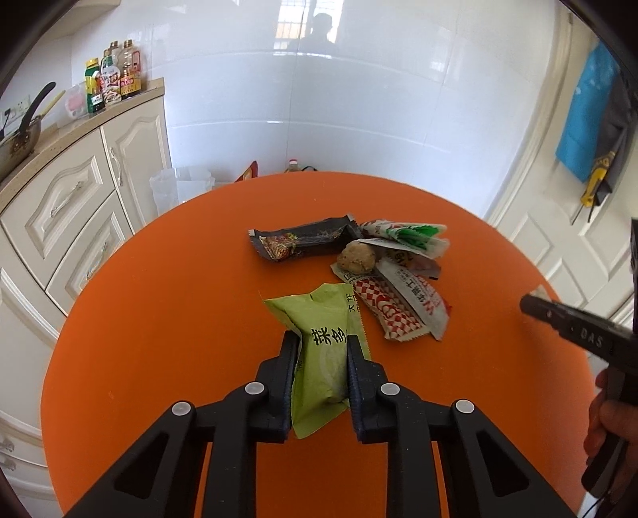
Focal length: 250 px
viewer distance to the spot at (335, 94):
723 mm
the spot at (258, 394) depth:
71 mm
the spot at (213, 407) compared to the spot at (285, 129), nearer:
the spot at (213, 407)
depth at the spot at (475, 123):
773 mm
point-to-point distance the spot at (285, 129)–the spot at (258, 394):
933 mm
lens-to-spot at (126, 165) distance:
636 mm
